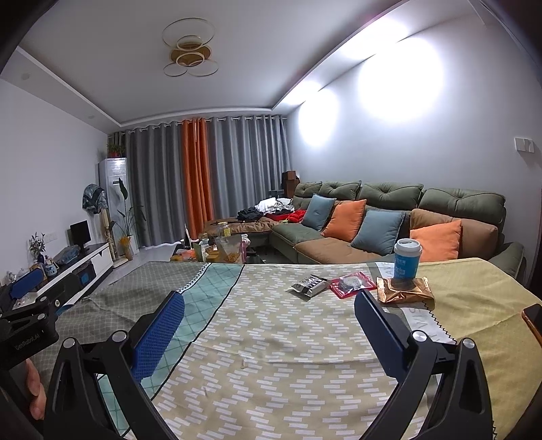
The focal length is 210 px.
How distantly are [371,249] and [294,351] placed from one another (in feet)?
4.483

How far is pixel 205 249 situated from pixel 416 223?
1.481 m

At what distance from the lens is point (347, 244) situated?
1612mm

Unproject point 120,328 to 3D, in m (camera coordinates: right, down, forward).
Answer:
(-0.230, 0.149, 0.240)

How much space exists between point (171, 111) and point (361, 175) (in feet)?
10.373

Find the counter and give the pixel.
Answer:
(271, 355)

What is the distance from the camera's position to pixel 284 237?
2.122 meters

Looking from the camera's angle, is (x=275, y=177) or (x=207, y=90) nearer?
(x=207, y=90)

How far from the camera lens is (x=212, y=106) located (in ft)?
9.832

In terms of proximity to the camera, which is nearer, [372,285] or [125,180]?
[372,285]

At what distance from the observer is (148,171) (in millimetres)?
3178

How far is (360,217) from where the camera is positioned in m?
1.652

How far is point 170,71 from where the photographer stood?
5.199 feet

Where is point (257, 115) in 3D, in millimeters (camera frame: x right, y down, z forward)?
(-187, -2241, 3514)

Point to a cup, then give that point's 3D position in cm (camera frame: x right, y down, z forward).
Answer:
(407, 259), at (25.5, 4.8, 31.6)

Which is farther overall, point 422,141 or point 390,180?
point 390,180

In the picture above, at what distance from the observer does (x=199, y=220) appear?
141.36 inches

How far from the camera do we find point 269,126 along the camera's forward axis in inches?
143.23

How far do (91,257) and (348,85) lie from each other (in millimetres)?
3768
